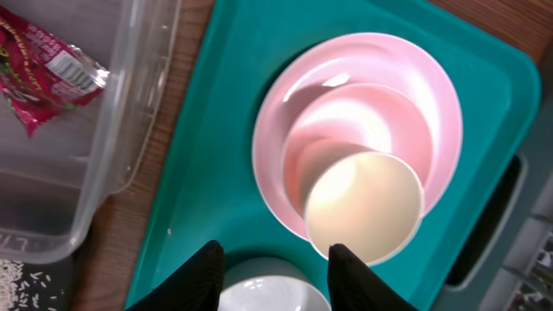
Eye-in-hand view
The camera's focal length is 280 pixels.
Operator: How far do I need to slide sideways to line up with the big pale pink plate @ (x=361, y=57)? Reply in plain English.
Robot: Measured sideways from the fingers, the position of the big pale pink plate @ (x=361, y=57) is 7.0cm right.
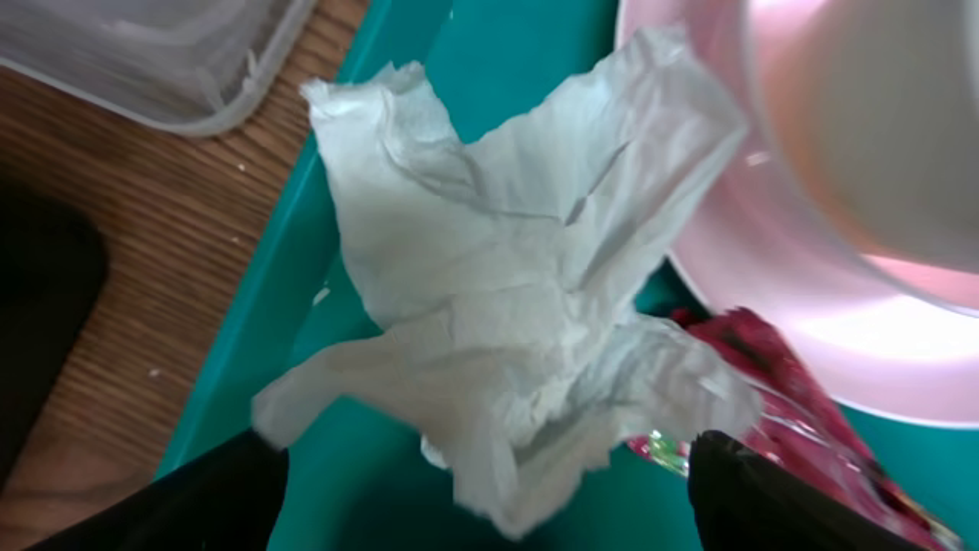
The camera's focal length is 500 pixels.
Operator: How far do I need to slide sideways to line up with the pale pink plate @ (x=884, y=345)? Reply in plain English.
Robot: Measured sideways from the fingers, the position of the pale pink plate @ (x=884, y=345) is 11.2cm right.
